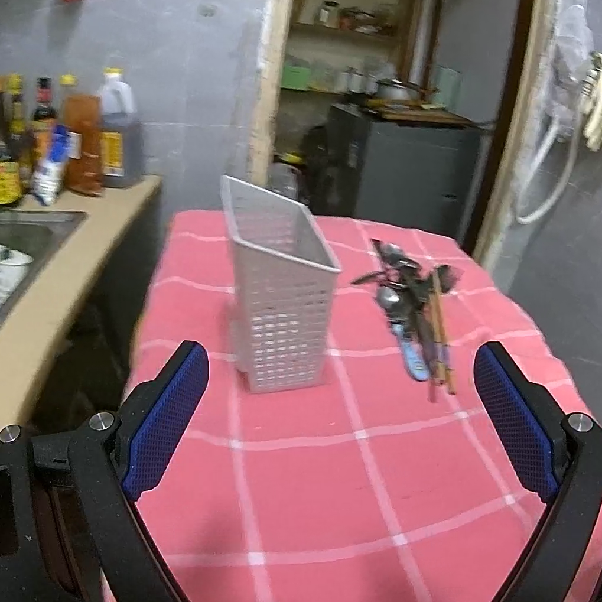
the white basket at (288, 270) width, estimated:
7 cm
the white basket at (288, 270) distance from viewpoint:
24 cm
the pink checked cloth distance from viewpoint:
23 cm
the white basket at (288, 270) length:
18 cm
